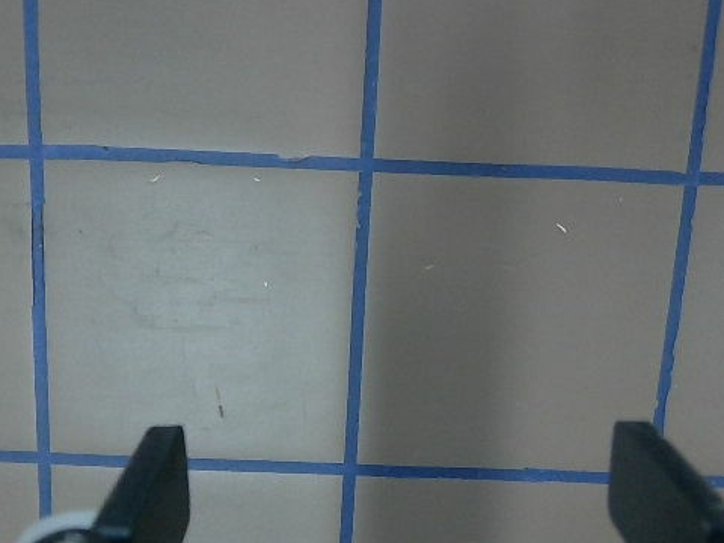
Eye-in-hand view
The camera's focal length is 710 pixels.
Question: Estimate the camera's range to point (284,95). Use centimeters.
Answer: The camera is 50.2cm from point (284,95).

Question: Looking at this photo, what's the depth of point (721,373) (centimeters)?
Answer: It's roughly 55.1cm from the lens.

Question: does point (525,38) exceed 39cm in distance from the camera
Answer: Yes.

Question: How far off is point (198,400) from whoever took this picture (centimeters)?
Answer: Maybe 54.1cm.

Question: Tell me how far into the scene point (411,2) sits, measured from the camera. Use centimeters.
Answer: It's roughly 49.3cm from the lens.

